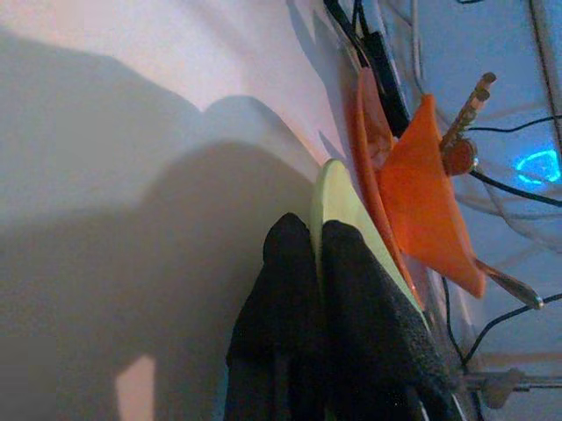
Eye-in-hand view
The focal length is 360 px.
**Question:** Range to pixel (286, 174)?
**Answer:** About 0.154 m.

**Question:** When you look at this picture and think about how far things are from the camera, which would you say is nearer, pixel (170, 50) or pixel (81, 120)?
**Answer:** Pixel (81, 120).

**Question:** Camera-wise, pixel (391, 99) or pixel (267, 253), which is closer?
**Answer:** Pixel (267, 253).

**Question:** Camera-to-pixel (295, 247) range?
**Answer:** About 0.075 m.

